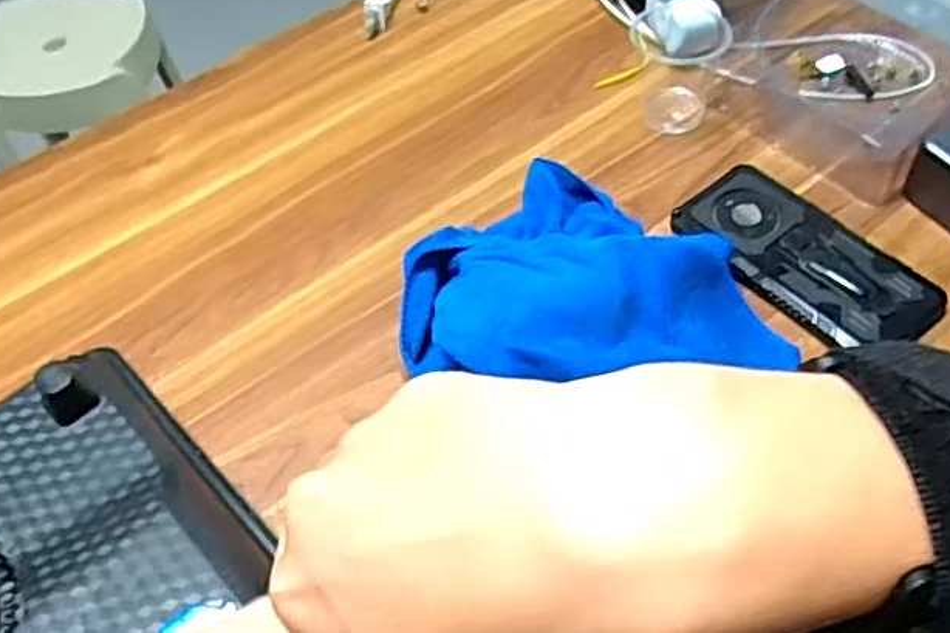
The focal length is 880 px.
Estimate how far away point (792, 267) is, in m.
0.562
